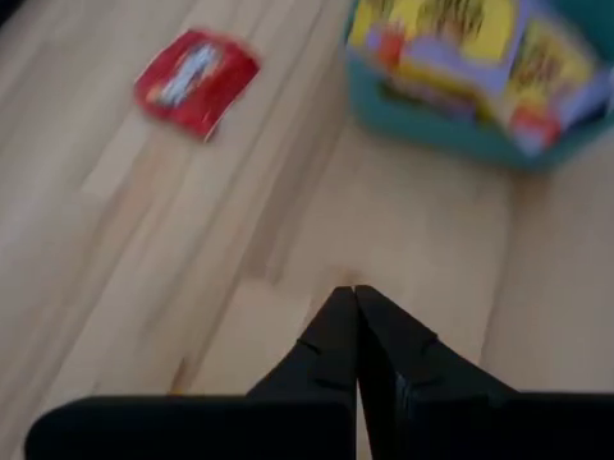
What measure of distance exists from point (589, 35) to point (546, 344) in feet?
0.58

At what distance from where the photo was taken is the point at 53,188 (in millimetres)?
258

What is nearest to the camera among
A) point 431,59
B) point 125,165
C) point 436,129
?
point 431,59

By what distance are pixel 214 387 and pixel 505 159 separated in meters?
0.21

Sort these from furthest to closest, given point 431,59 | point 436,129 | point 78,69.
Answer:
1. point 78,69
2. point 436,129
3. point 431,59

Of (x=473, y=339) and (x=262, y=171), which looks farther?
(x=262, y=171)

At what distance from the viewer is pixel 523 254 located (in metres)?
0.23

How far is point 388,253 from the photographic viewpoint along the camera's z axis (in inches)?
9.23

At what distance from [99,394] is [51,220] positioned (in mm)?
109

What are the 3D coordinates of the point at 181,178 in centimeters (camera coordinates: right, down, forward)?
(-7.8, -3.2, 25.8)

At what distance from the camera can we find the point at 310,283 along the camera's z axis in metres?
0.23

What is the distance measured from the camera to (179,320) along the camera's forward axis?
0.735ft

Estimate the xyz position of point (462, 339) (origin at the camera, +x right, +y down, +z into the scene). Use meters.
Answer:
(0.081, 0.057, 0.215)

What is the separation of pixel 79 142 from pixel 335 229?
6.99 inches

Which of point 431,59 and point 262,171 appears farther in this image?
point 262,171

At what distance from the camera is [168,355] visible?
0.712 ft

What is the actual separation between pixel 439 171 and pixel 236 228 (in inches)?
5.04

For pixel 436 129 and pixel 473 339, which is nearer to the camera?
pixel 473 339

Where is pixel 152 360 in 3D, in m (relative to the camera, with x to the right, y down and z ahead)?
(-0.081, 0.069, 0.216)

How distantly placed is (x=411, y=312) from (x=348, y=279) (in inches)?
1.49

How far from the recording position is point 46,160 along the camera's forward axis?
0.27 meters

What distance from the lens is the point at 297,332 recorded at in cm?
21.9

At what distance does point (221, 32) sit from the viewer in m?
0.30
